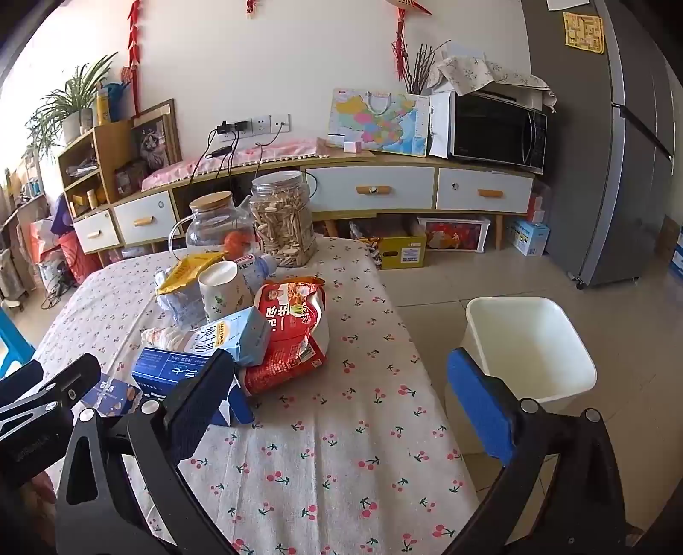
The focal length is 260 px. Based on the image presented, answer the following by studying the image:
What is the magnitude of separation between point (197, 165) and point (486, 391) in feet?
3.612

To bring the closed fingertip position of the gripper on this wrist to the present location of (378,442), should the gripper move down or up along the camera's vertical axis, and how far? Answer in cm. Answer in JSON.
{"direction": "down", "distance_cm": 11.0}

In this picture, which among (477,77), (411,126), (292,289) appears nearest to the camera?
(292,289)

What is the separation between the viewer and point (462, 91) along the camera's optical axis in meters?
0.636

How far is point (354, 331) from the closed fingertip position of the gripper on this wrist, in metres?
0.194

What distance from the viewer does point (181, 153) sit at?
1024 millimetres

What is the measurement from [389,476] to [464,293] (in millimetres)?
798

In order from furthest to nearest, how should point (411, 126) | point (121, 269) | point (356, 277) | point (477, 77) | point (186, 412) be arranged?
point (411, 126)
point (477, 77)
point (121, 269)
point (356, 277)
point (186, 412)

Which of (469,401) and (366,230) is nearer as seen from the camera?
(469,401)

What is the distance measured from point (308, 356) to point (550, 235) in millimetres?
1326

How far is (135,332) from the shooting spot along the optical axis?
310 millimetres

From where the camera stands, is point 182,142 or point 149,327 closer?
point 149,327

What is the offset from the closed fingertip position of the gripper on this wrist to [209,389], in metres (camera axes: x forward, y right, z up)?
(-0.046, -0.050, -0.005)

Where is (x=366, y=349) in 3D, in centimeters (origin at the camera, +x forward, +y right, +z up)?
(29.7, 2.8, -8.2)

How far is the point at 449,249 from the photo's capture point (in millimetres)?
1101

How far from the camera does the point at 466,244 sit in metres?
1.079

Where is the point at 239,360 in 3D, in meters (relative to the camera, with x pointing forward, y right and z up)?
(0.219, -0.093, -0.074)

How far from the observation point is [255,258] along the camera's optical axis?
37.4 cm

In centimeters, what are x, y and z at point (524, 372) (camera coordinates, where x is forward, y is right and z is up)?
(46.3, 41.5, -21.4)

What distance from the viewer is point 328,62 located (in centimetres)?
84.9

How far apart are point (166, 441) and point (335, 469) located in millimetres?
175

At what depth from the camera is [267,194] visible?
38.2 cm

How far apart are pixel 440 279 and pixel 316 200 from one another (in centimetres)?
54.3

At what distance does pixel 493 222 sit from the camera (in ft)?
3.496

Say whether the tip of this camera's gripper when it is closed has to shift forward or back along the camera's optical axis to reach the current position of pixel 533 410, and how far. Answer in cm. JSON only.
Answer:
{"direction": "back", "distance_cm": 6.9}

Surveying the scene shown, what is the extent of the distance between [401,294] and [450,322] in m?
0.195

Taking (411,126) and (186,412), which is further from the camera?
(411,126)
